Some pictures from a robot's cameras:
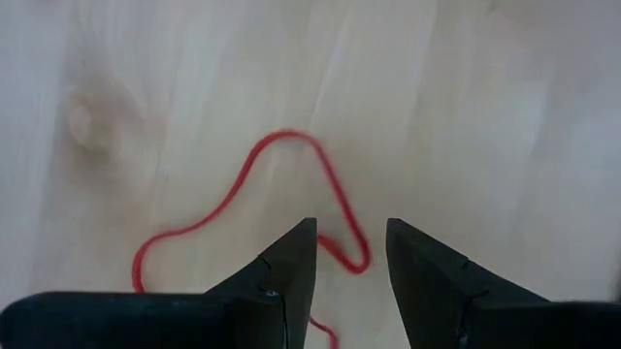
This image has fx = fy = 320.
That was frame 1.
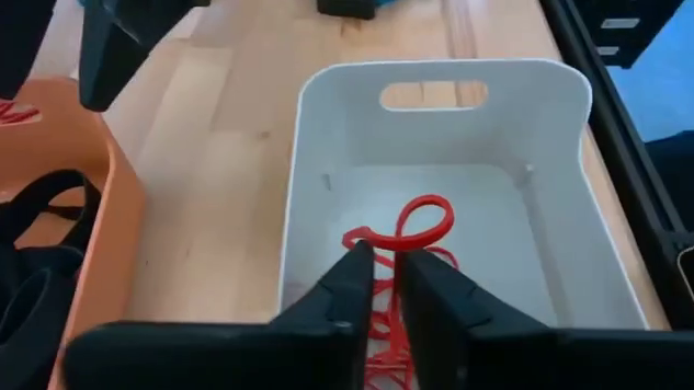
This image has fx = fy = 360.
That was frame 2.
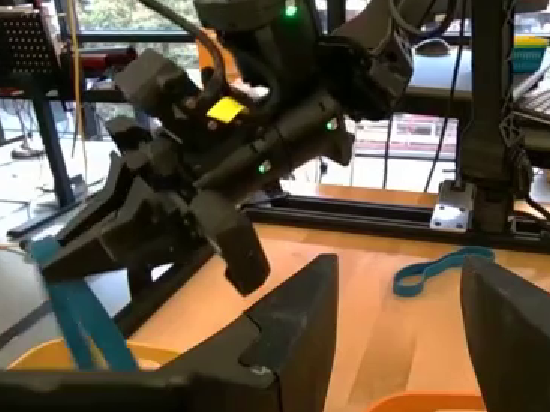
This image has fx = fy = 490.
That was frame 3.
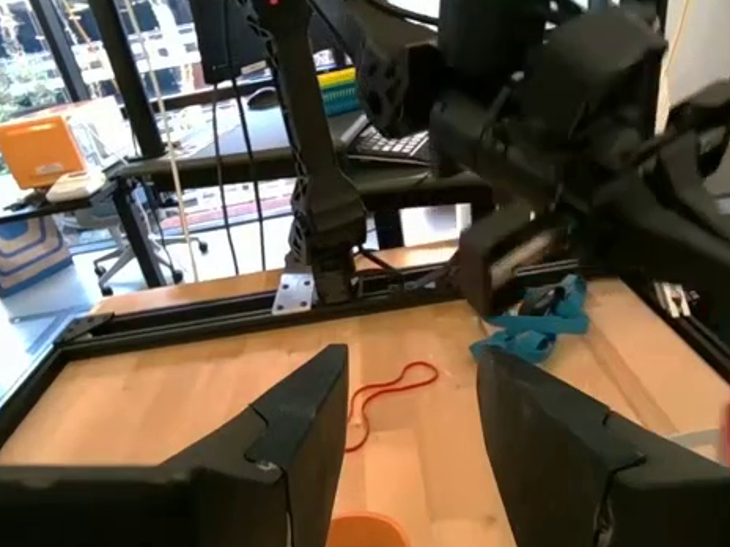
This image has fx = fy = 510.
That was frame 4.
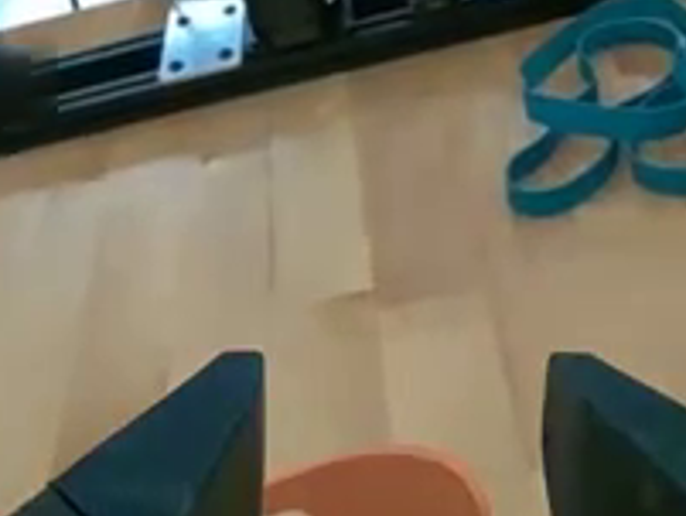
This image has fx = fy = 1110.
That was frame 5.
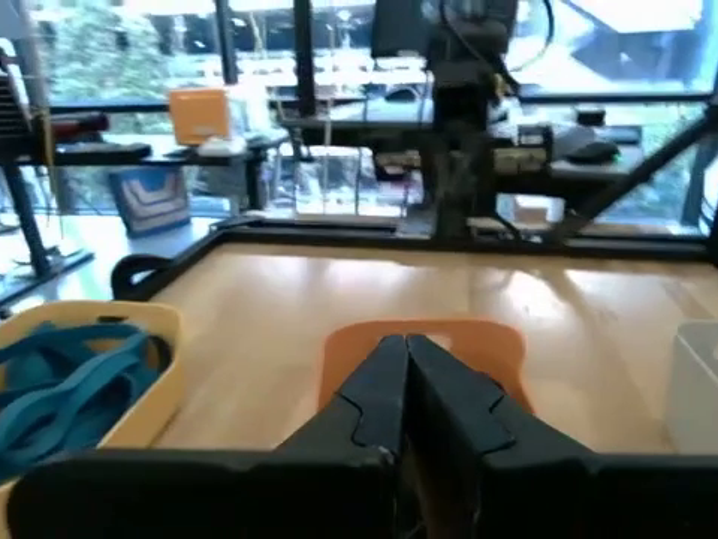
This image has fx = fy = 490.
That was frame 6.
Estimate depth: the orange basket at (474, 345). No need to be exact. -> 363 mm
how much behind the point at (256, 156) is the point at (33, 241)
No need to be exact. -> 469 mm
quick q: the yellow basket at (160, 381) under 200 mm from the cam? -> No
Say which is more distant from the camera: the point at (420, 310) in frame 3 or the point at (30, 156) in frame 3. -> The point at (30, 156) in frame 3
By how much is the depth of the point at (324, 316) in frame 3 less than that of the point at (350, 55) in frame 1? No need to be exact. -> 34 mm
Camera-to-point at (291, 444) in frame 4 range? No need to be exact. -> 63 mm
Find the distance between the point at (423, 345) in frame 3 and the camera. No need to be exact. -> 471 mm
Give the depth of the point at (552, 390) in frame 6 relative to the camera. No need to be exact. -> 410 mm
